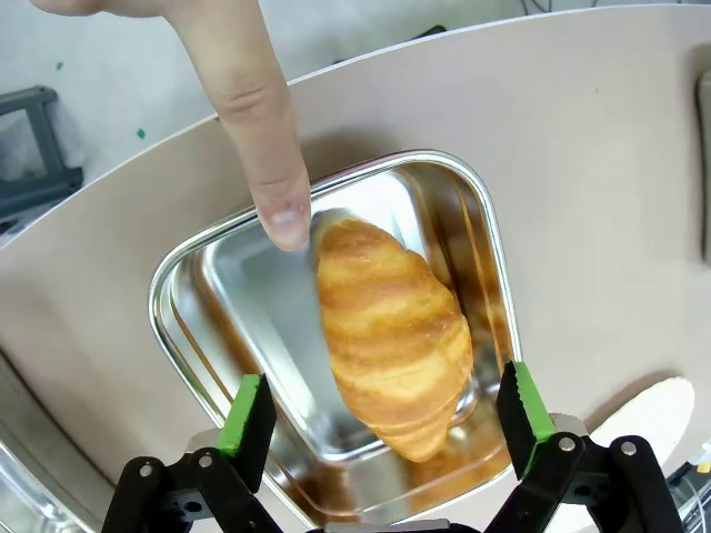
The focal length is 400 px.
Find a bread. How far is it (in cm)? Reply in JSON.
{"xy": [396, 330], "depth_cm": 16.3}
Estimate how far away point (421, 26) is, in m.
0.85
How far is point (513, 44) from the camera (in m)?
0.17
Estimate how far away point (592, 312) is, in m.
0.24
